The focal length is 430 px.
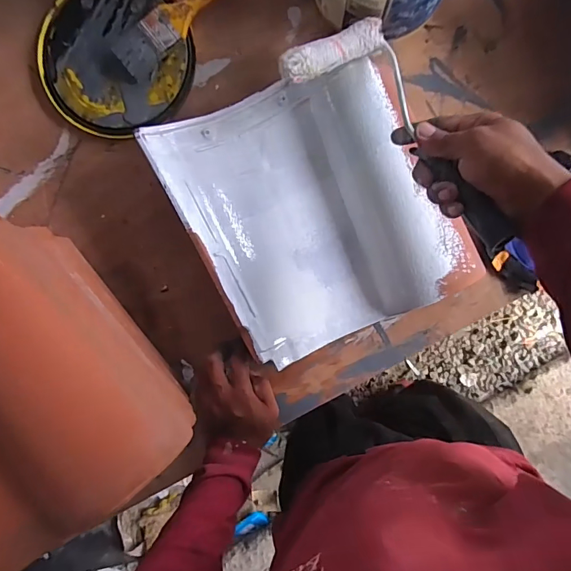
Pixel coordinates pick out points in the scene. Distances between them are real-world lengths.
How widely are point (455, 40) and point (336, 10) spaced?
15.7 centimetres

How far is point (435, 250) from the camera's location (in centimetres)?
49.6

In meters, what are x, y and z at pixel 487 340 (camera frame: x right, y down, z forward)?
(0.628, 0.174, 1.331)

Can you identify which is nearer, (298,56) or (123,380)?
(123,380)

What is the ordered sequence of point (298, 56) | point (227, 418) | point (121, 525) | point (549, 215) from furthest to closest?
1. point (121, 525)
2. point (227, 418)
3. point (298, 56)
4. point (549, 215)

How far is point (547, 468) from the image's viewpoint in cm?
121.8

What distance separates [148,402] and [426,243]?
1.134 feet

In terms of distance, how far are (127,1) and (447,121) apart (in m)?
0.425

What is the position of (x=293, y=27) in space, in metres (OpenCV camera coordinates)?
(0.009, -0.326, 0.563)

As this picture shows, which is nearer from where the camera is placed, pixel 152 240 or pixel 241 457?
pixel 241 457

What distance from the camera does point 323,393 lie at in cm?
56.3

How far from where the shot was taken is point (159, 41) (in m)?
0.534

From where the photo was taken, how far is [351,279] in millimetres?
545

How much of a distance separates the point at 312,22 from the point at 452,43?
0.178 m

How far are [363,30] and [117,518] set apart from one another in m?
1.441

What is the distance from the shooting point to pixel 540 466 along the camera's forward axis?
4.046 ft

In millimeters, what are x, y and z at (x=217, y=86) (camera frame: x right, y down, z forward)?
(-88, -254, 563)

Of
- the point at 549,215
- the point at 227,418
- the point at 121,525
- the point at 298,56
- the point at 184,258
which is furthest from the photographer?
the point at 121,525

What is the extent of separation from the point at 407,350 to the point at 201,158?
353 mm

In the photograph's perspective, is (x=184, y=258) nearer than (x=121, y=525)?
Yes

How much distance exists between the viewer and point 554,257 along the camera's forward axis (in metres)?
0.343

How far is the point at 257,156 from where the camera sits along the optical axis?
0.533m

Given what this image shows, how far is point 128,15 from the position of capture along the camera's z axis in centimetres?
55.4
